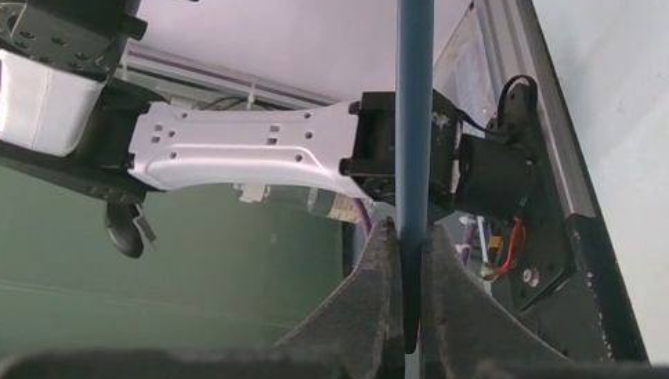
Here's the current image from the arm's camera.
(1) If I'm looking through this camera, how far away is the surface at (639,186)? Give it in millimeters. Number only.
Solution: 354
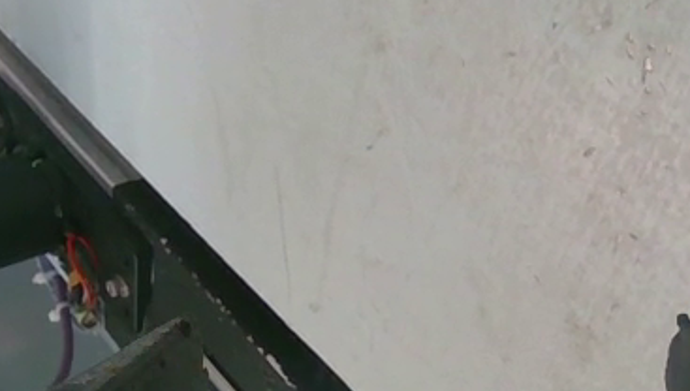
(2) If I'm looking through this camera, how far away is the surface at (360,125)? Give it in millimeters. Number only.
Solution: 287
